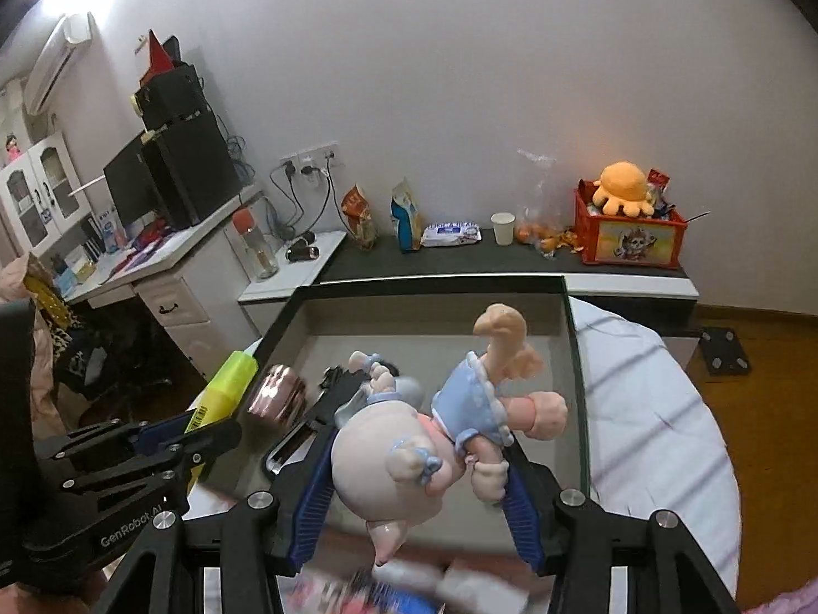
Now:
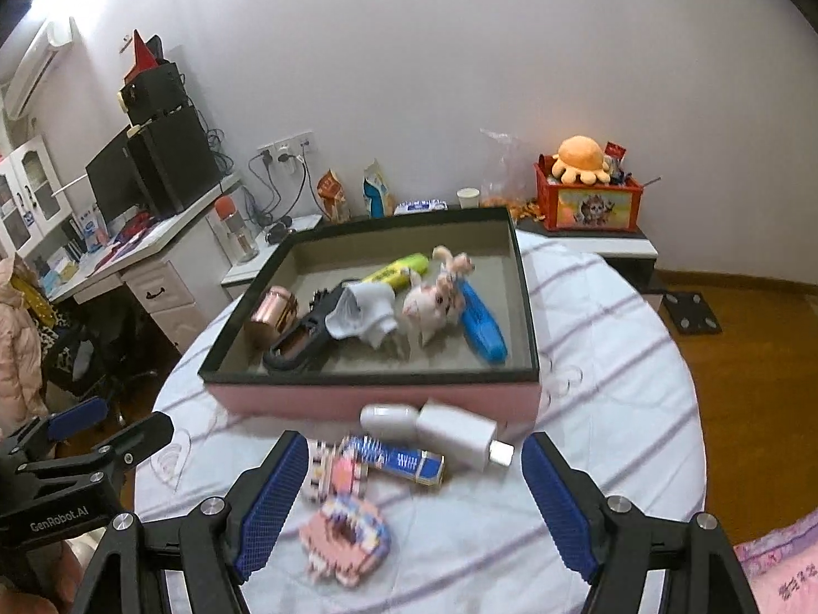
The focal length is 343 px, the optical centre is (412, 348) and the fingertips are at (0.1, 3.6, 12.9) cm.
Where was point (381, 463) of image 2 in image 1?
[395, 610]
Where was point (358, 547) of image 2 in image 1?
out of view
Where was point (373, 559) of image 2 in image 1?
out of view
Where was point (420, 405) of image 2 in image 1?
[444, 566]
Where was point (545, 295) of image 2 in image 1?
[600, 399]
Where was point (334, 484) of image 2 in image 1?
out of view
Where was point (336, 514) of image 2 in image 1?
out of view
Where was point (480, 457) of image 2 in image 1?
out of view
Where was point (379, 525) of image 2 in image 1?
out of view
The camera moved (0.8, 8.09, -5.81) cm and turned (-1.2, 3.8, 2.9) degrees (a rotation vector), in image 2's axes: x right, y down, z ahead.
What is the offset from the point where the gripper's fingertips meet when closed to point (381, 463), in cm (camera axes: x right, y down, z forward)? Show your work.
Match in image 1: (395, 610)
Lens distortion: too large to triangulate
Depth ~ 22.8 cm
Right of the camera ~ -2.1 cm
Down from the camera ~ 7.9 cm
From the fingertips = (right, down, depth) - fingertips = (-2.1, 7.9, 22.8) - (0.1, 3.6, 12.9) = (-2.2, 4.3, 9.9) cm
Between the fingers? no
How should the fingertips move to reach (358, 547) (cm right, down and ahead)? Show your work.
Match in image 1: out of view, so can't triangulate
Depth ~ 18.0 cm
Right of the camera ~ -3.2 cm
Down from the camera ~ 12.0 cm
From the fingertips = (right, down, depth) - fingertips = (-3.2, 12.0, 18.0) - (0.1, 3.6, 12.9) = (-3.3, 8.4, 5.1) cm
Between the fingers? no
